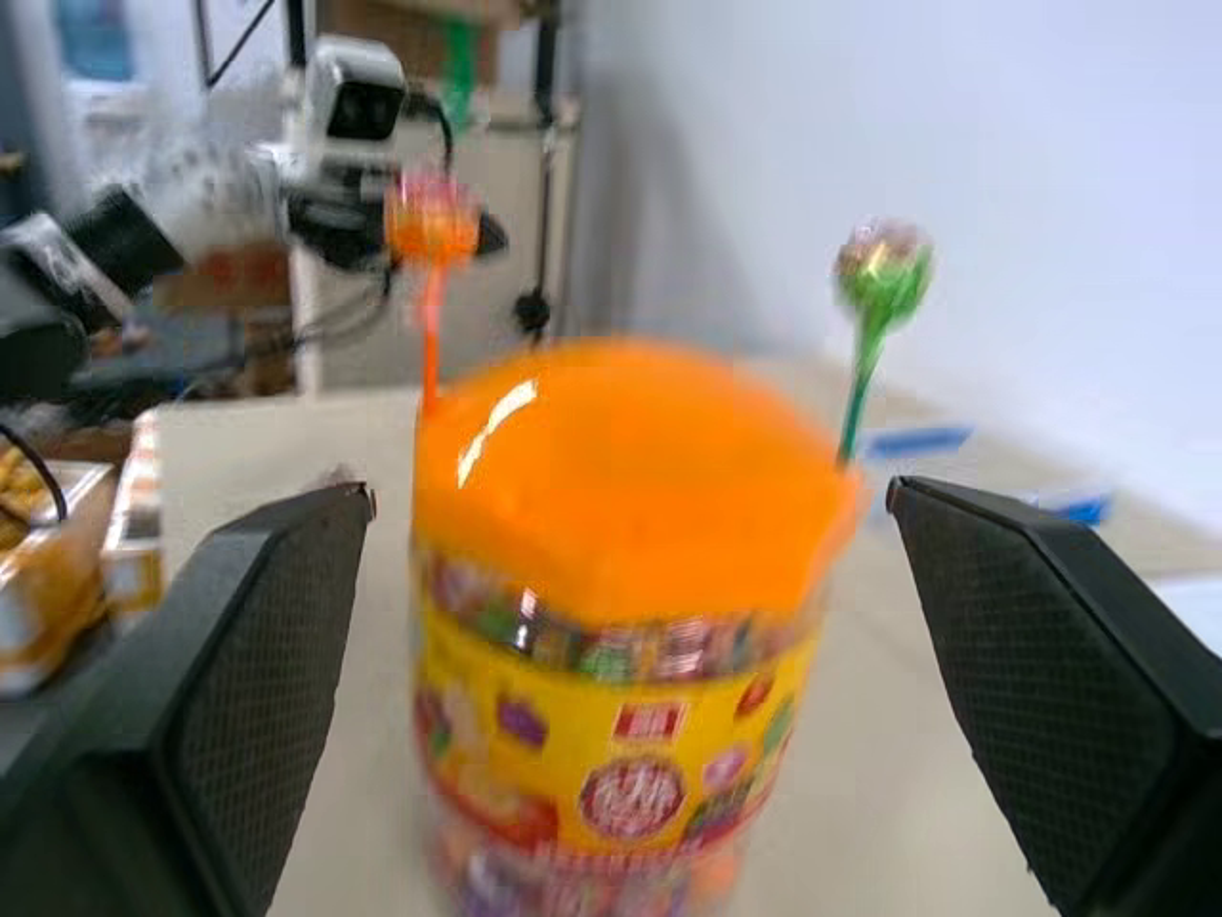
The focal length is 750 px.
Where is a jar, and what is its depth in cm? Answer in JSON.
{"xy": [634, 520], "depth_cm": 18.5}
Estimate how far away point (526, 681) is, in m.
0.197
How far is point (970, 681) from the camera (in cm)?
8.2
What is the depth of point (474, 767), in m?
0.218
